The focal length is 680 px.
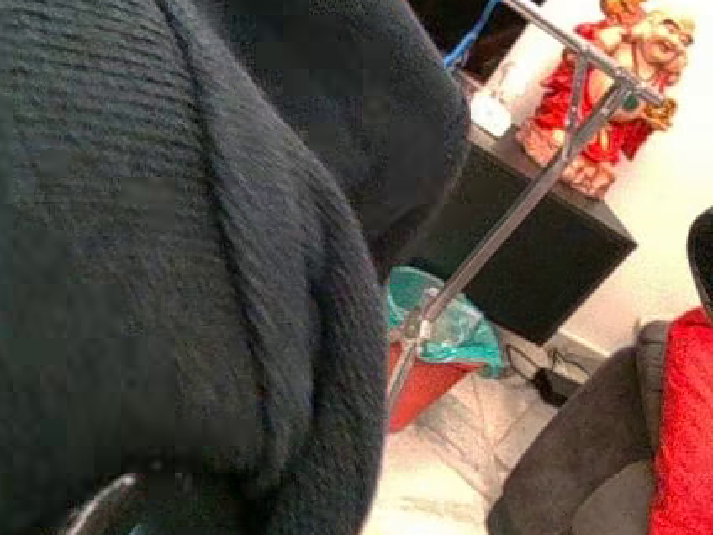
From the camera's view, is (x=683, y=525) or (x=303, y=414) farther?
(x=683, y=525)

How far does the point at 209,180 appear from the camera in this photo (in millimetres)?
64

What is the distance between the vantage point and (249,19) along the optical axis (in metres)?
0.095

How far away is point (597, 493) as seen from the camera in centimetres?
100.6

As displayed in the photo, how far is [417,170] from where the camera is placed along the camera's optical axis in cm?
11.1

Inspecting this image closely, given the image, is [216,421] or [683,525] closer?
[216,421]

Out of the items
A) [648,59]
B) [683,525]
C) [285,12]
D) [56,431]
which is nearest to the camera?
[56,431]

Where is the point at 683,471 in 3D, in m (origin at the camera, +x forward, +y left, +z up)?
(0.882, -0.434, -0.272)

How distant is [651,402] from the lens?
98.9cm

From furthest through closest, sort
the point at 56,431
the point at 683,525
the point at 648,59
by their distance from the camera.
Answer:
the point at 648,59
the point at 683,525
the point at 56,431

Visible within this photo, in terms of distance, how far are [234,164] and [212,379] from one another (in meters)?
0.020

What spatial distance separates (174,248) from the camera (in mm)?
62

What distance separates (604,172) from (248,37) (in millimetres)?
1427

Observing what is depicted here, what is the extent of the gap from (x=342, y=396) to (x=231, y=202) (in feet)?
0.078

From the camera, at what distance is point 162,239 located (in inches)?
2.41

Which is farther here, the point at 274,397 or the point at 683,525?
the point at 683,525

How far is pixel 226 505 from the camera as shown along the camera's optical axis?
2.66 inches

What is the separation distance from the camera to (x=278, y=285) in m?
0.067

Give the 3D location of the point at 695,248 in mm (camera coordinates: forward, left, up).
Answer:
(96, -49, 3)

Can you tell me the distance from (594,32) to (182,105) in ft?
4.543

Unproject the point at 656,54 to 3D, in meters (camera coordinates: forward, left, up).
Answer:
(1.279, -0.585, 0.415)
